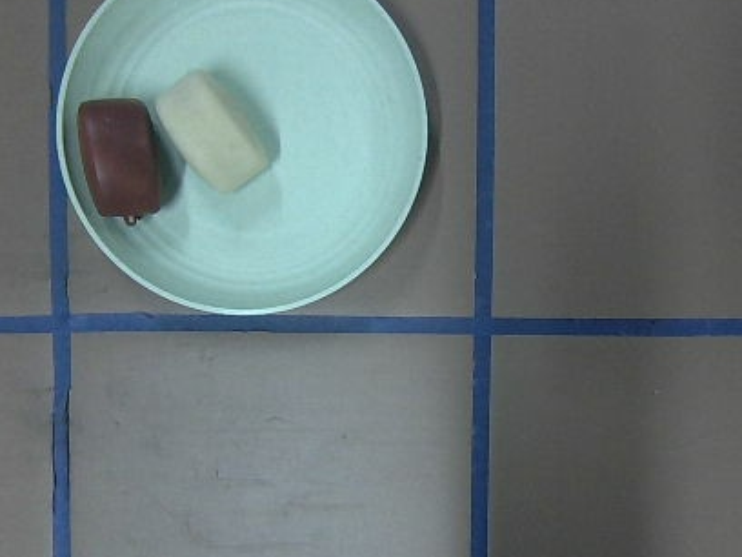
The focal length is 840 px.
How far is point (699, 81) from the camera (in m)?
0.480
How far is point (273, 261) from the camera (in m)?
0.479
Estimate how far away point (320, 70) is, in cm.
47.6
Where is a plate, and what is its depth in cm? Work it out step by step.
Location: (315, 62)
Edge pixels: (57, 128), (426, 128)
Size in pixels = 426 − 57 = 369 px
True size ≈ 20.2 cm
Distance from the camera = focal length × true size / size in pixels = 840 × 20.2 / 369 = 46.0 cm
